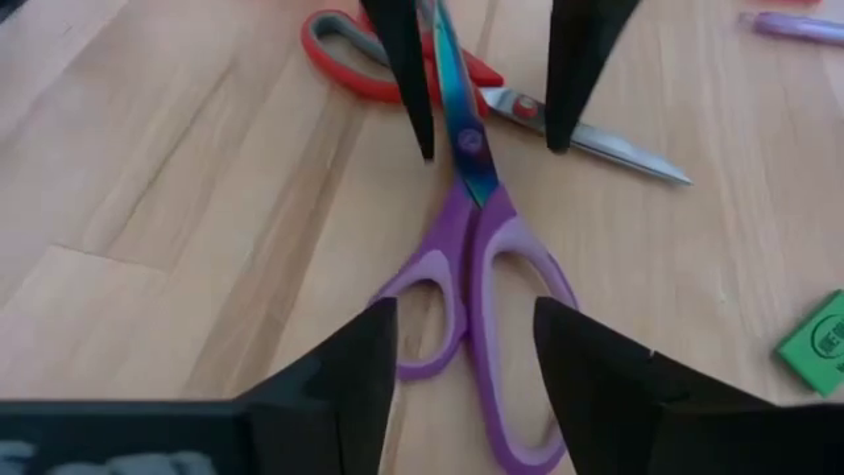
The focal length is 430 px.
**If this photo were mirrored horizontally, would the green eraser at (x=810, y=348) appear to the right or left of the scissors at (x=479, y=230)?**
left

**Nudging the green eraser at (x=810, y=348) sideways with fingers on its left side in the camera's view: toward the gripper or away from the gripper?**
away from the gripper

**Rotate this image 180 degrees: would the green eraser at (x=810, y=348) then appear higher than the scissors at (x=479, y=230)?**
yes

